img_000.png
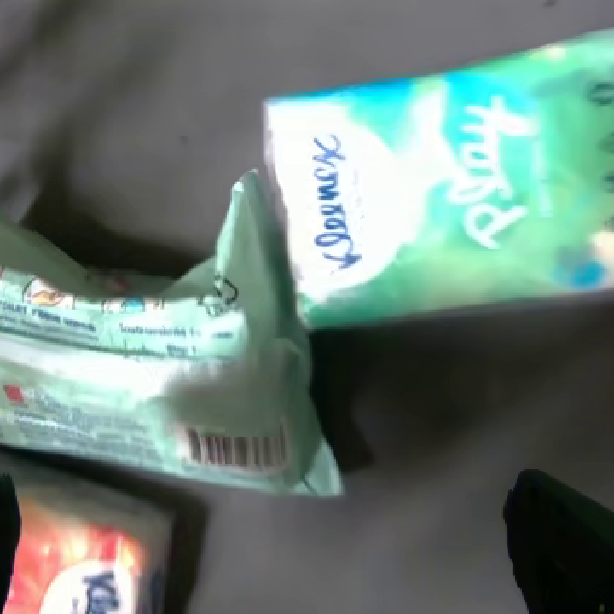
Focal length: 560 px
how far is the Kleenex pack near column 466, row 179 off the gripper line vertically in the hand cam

It's 1.8 in up.

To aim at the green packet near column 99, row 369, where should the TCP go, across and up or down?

The offset is 1.4 in to the left and 0.2 in up.

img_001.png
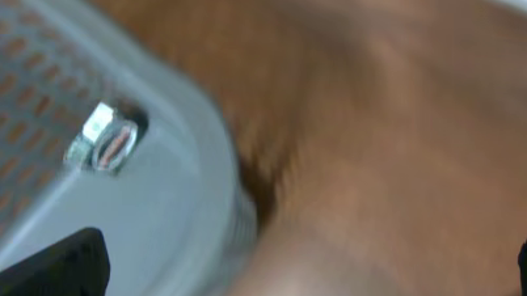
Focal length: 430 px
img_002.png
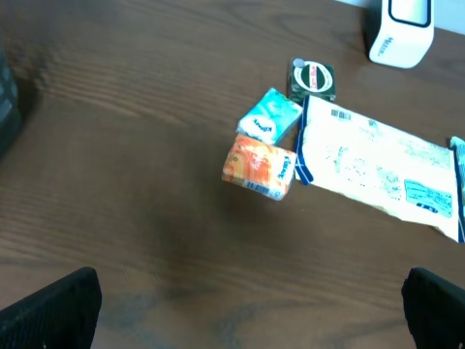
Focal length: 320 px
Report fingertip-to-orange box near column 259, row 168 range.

The gap is 10.0 in.

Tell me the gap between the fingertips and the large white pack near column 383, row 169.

Distance is 12.3 in.

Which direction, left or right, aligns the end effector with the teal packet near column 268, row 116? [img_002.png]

Right for the teal packet near column 268, row 116.

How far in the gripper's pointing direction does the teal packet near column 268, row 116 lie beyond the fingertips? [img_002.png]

11.7 in from the fingertips.

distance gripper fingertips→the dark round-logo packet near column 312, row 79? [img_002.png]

14.9 in.

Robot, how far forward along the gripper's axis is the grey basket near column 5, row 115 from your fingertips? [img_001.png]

The grey basket near column 5, row 115 is 10.5 in ahead.

